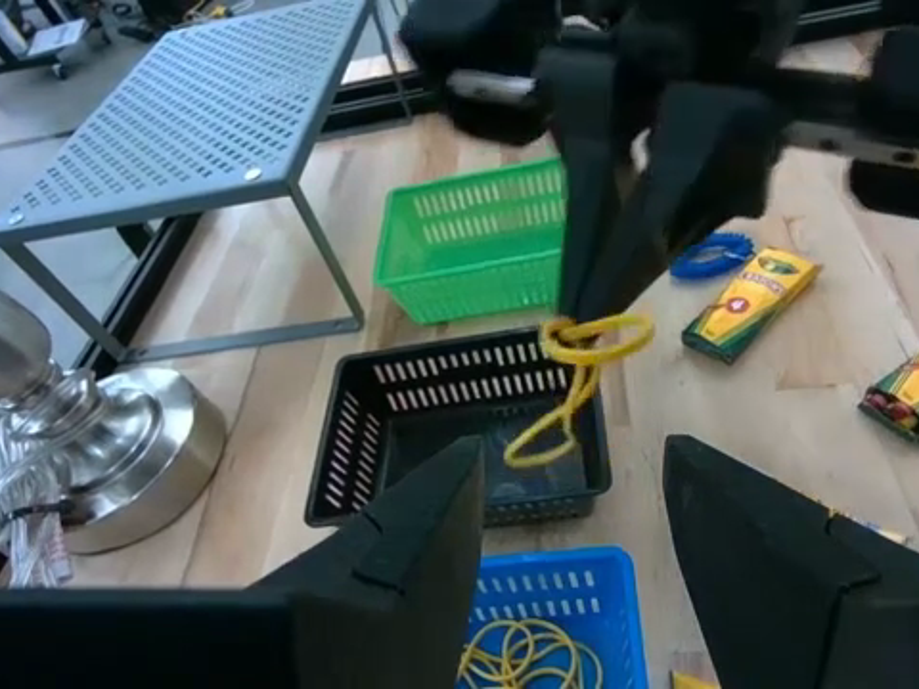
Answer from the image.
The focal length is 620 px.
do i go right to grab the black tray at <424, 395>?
No
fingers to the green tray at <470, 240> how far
About 416 millimetres
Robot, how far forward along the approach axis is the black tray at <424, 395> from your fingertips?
About 263 millimetres
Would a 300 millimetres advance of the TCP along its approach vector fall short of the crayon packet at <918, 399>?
No
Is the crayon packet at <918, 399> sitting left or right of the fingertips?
Right
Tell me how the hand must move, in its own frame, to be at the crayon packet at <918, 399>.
Right by 199 millimetres, down by 80 millimetres and forward by 201 millimetres
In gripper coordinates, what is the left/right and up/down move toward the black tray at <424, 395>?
Left by 72 millimetres and down by 105 millimetres
